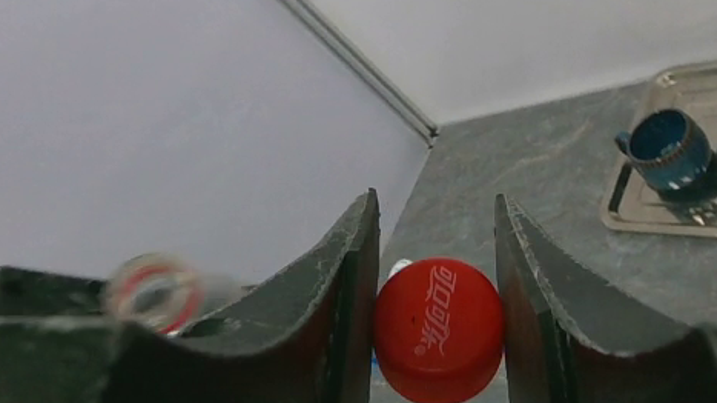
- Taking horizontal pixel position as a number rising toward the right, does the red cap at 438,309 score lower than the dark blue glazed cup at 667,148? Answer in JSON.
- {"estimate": "yes"}
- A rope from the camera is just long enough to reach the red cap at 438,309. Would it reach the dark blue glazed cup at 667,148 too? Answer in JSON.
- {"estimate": "no"}
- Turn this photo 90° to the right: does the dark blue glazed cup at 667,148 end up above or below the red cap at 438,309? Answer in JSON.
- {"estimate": "below"}
